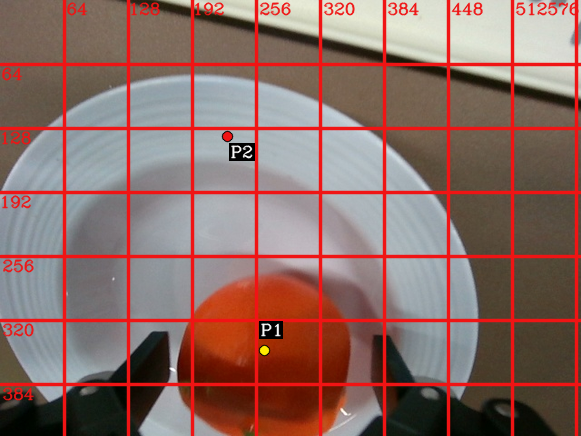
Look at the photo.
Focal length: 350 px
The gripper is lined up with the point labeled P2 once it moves 0.5 in left and 3.8 in up.
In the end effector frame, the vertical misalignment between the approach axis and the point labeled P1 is 0.7 in up.
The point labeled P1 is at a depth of 5.1 in.
